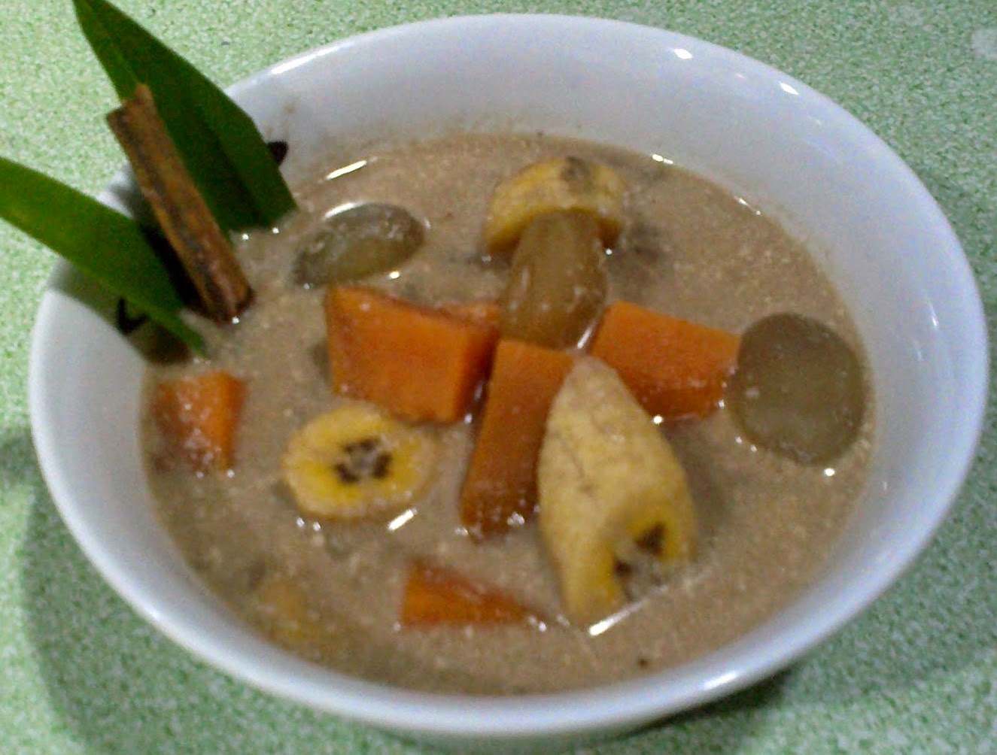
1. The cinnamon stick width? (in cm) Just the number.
0.9
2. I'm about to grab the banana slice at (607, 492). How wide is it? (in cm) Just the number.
2.5
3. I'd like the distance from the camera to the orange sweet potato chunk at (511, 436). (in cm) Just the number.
27.3
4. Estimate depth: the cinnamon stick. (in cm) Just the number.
29.0
